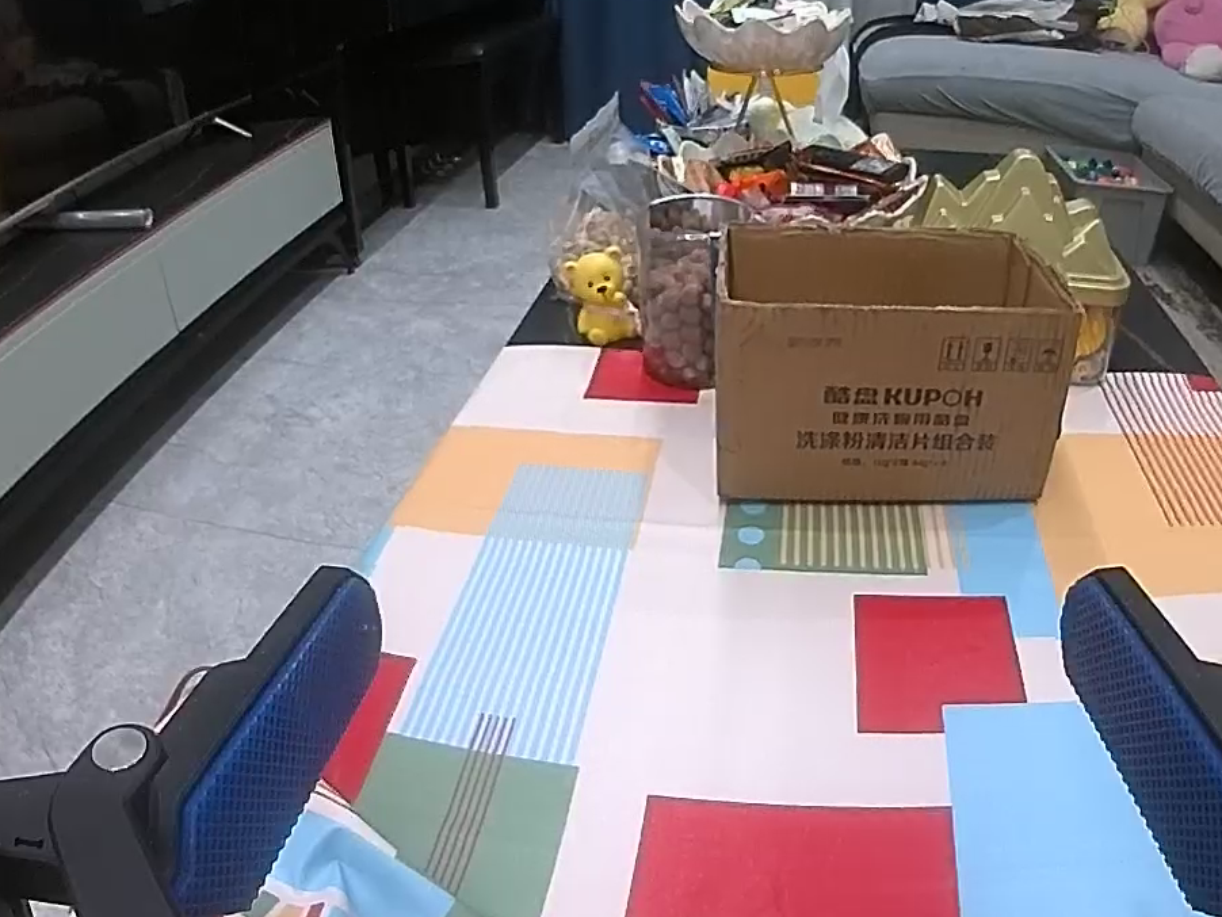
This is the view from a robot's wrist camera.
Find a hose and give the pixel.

Not found

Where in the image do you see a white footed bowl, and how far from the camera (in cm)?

(x=763, y=38), 81.5cm

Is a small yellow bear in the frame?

Yes

